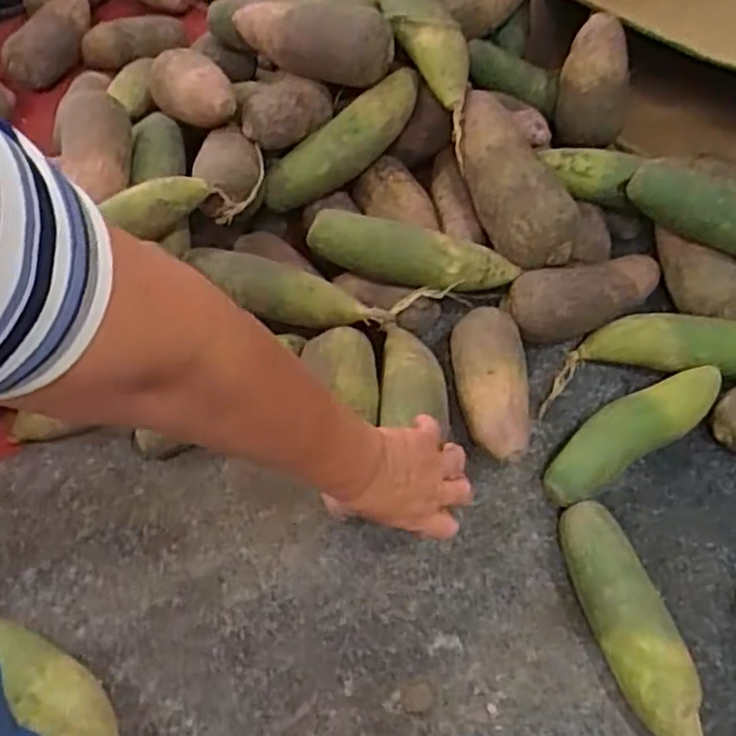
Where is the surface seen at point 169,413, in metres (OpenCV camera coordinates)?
(-0.085, 0.019, 0.313)

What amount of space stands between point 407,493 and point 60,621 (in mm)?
319

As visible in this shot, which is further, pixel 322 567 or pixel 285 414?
pixel 322 567

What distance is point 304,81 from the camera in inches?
30.06

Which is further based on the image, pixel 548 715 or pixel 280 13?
pixel 280 13

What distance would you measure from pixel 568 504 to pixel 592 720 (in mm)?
165

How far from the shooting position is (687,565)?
0.599m

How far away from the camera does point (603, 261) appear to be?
72.8 centimetres

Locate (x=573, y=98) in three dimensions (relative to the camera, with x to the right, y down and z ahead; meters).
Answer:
(0.222, -0.292, 0.793)

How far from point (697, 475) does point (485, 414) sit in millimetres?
195

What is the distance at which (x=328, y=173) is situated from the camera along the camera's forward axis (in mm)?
767

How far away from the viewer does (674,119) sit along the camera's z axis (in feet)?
2.808

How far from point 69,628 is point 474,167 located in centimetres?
55.8

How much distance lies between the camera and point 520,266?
71.7cm

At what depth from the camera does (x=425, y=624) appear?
1.946ft

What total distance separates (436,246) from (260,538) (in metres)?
0.315

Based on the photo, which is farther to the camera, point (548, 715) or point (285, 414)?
point (548, 715)

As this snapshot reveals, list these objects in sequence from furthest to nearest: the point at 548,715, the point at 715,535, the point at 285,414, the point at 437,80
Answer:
1. the point at 437,80
2. the point at 715,535
3. the point at 548,715
4. the point at 285,414

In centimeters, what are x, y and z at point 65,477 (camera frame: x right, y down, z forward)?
(-28.2, 10.2, 68.4)

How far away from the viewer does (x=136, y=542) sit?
64.6 cm

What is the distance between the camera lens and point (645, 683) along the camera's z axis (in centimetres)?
52.8

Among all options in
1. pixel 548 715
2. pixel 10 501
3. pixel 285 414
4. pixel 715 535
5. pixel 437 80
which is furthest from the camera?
pixel 437 80

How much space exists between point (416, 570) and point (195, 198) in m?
0.400
